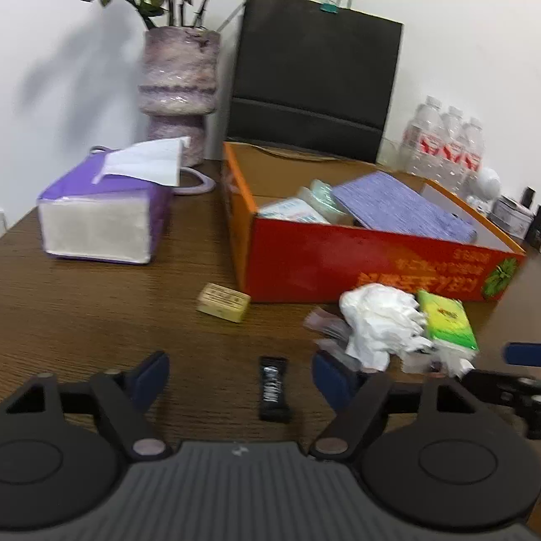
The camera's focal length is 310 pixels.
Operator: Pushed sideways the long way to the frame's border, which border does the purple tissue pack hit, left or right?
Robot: right
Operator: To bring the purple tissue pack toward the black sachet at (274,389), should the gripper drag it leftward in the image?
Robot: no
